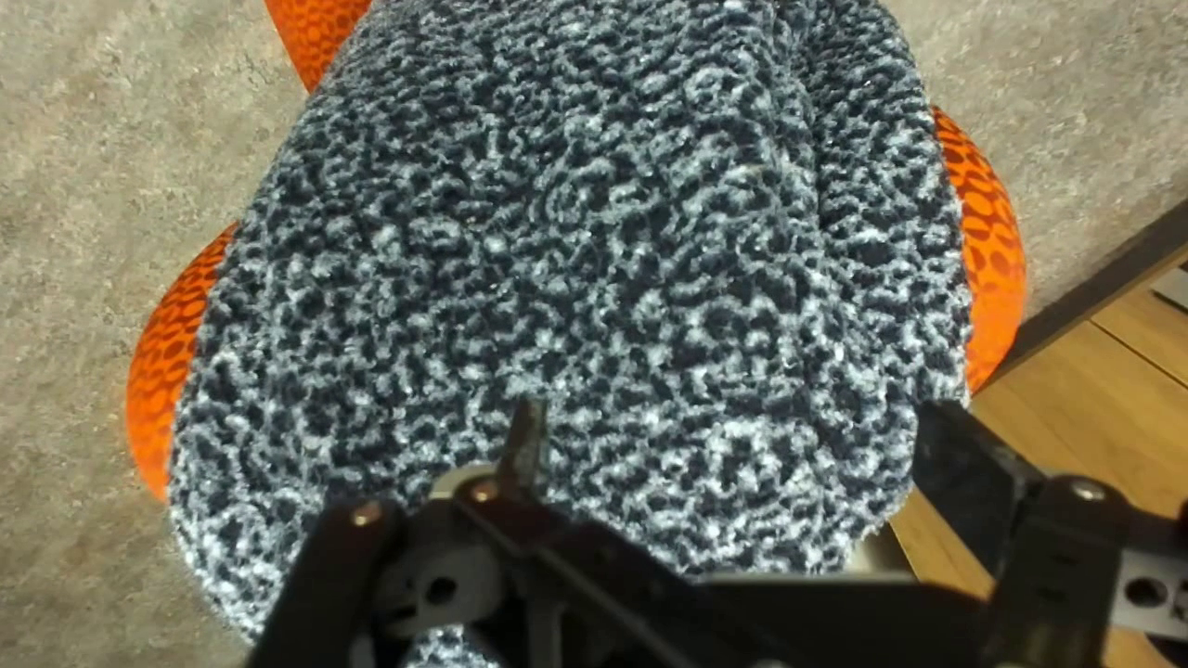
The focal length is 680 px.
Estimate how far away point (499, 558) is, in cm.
10.3
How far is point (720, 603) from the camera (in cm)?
8.0
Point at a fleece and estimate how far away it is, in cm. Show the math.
Location: (602, 231)
Edges: (198, 335), (960, 244)
Size in the image = sqrt((960 - 198)^2 + (335 - 244)^2) = 767 px
True size: about 29.4 cm
Distance from the camera = focal length * true size / size in the image = 680 * 29.4 / 767 = 26.1 cm
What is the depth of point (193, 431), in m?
0.257
